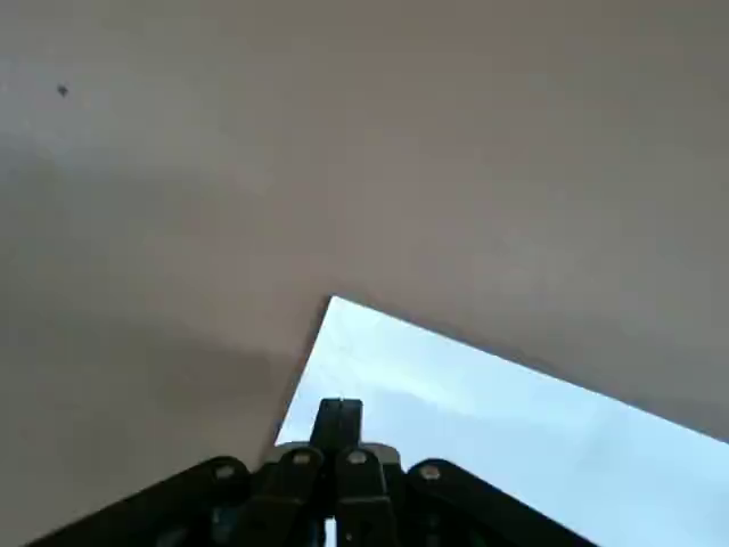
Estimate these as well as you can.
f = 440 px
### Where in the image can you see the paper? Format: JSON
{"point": [489, 422]}

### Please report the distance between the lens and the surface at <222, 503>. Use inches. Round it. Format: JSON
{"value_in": 4}

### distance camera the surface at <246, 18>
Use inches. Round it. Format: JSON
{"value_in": 7}

